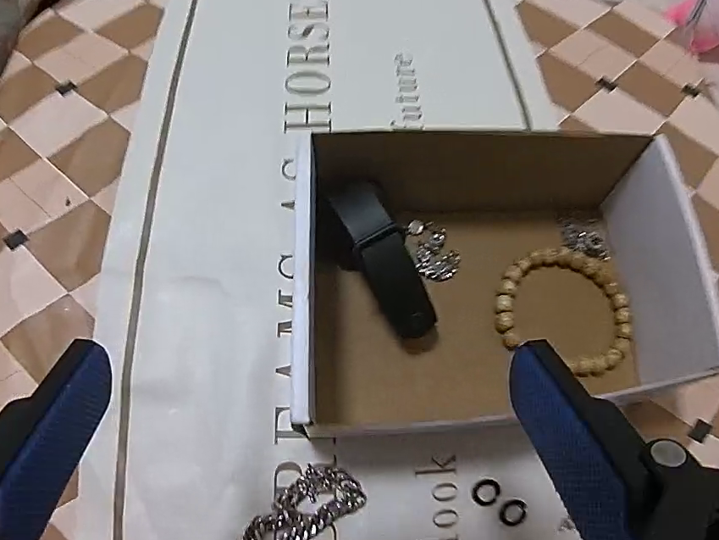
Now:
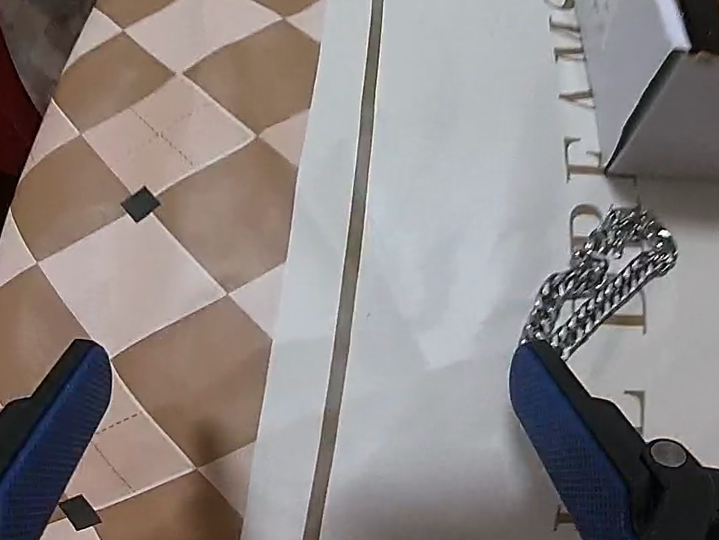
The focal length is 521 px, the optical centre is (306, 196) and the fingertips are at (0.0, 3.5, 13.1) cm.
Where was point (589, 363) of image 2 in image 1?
out of view
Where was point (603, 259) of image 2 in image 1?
[298, 504]
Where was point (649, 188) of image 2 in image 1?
[346, 446]
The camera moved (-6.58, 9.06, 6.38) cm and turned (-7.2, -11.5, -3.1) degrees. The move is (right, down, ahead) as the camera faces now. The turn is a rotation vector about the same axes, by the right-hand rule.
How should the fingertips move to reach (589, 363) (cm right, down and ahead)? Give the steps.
Same point in image 1: out of view, so can't triangulate
Depth by eye ≈ 14.1 cm
Right of the camera ≈ 8.9 cm
Down from the camera ≈ 5.2 cm
Offset = (right, down, depth) - fingertips = (8.9, 5.2, 14.1) - (0.0, 3.5, 13.1) = (8.9, 1.7, 1.0) cm
Between the fingers? no
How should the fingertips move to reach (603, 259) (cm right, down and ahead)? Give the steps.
Same point in image 1: (298, 504)
Lens distortion: too large to triangulate
Depth by eye ≈ 15.2 cm
Right of the camera ≈ 9.9 cm
Down from the camera ≈ 2.1 cm
Offset = (right, down, depth) - fingertips = (9.9, 2.1, 15.2) - (0.0, 3.5, 13.1) = (9.9, -1.4, 2.1) cm
Between the fingers? no
